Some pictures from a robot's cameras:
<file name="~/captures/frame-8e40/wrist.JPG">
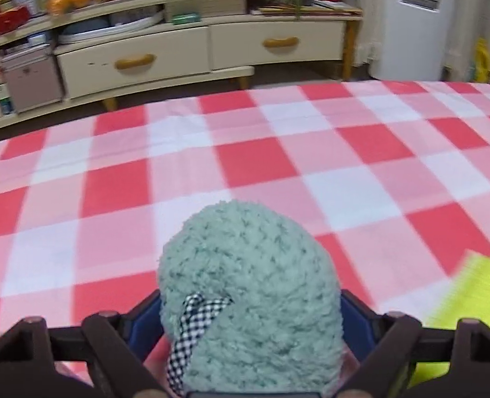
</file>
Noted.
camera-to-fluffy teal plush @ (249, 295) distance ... 10.5cm
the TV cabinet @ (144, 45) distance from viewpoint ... 98.8cm
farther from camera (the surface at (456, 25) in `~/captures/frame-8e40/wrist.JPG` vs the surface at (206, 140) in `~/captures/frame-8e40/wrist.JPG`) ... The surface at (456, 25) in `~/captures/frame-8e40/wrist.JPG`
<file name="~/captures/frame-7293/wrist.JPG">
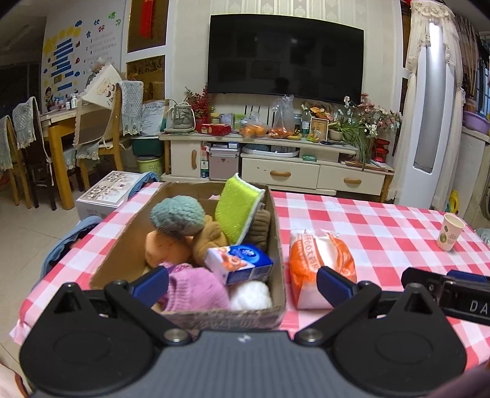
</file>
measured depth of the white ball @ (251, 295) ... 23.9cm
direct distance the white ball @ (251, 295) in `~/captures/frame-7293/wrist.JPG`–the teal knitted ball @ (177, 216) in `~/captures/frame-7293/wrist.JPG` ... 13.1cm
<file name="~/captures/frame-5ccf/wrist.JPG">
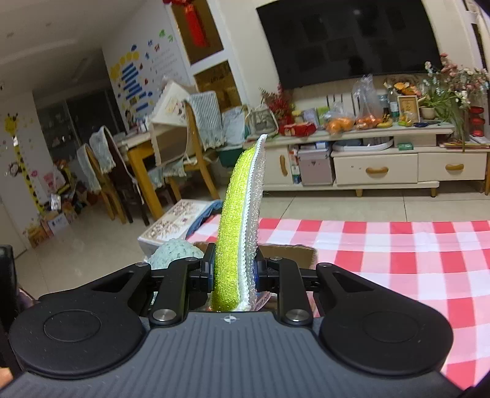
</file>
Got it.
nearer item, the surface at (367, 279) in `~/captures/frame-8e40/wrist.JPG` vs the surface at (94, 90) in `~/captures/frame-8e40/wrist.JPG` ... The surface at (367, 279) in `~/captures/frame-8e40/wrist.JPG`
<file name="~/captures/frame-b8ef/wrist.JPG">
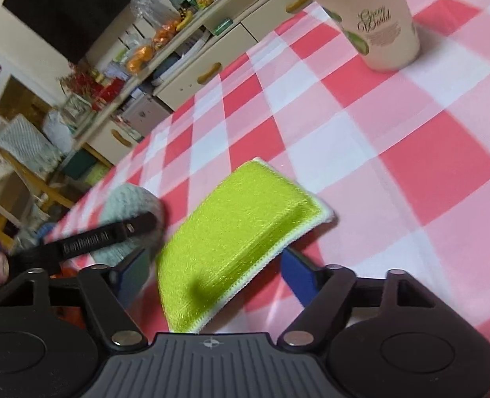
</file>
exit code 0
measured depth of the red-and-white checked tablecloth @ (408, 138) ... 14.3cm
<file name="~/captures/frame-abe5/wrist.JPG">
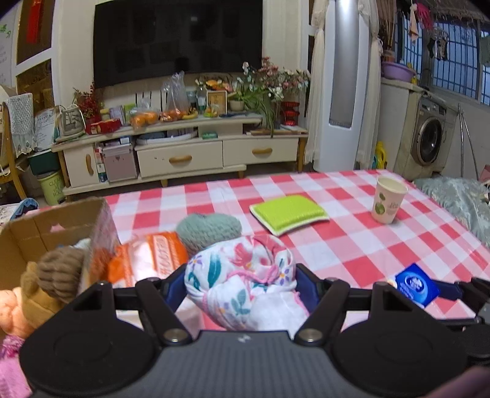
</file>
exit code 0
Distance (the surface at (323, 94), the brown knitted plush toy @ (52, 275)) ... 147.6cm
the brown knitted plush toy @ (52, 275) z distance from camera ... 14.0cm
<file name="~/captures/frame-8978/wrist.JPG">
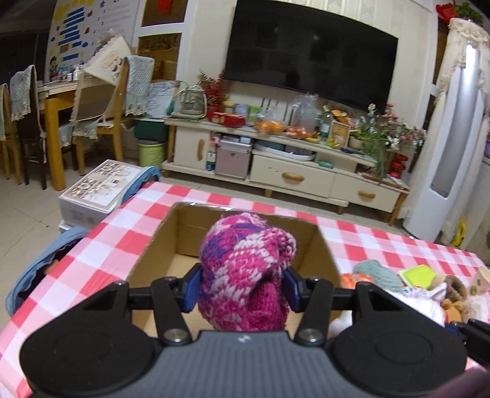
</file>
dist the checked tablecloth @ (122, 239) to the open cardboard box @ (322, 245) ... 30.7cm
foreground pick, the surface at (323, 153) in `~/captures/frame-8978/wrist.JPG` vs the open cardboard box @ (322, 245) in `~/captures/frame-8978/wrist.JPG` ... The open cardboard box @ (322, 245) in `~/captures/frame-8978/wrist.JPG`
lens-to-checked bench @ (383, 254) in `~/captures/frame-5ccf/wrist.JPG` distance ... 29.0cm
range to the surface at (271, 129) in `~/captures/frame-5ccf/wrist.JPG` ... 139.5cm
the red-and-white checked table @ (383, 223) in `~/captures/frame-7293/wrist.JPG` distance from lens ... 49.5cm
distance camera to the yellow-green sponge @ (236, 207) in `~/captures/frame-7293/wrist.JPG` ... 31.6cm
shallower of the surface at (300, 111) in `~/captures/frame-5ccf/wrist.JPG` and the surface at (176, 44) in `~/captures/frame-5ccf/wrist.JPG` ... The surface at (300, 111) in `~/captures/frame-5ccf/wrist.JPG`
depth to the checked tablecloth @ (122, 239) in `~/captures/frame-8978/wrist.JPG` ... 34.4cm
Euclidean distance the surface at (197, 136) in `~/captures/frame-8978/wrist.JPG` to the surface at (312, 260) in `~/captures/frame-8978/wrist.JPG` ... 119.1cm
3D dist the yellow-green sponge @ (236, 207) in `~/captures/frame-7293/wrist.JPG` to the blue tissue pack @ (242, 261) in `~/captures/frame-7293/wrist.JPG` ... 8.9cm
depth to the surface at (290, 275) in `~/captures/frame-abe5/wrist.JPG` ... 11.3cm
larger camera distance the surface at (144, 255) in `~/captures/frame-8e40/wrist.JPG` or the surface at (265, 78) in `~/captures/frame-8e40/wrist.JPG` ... The surface at (265, 78) in `~/captures/frame-8e40/wrist.JPG`
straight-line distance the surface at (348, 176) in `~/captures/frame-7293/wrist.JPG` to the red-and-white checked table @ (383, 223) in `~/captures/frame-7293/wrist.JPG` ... 98.0cm
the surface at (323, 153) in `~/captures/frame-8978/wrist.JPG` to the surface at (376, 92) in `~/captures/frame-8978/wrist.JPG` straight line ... 59.7cm
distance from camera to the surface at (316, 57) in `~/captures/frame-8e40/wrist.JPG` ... 116.8cm
